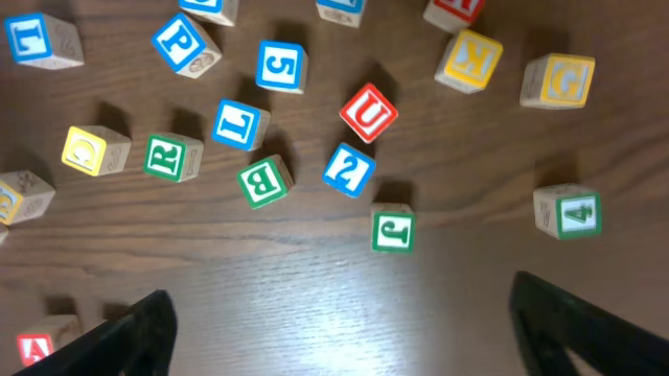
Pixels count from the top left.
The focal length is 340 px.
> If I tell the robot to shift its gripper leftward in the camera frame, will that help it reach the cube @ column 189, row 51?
yes
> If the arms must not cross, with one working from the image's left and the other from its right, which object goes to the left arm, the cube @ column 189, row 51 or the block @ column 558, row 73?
the cube
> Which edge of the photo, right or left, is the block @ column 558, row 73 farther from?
left
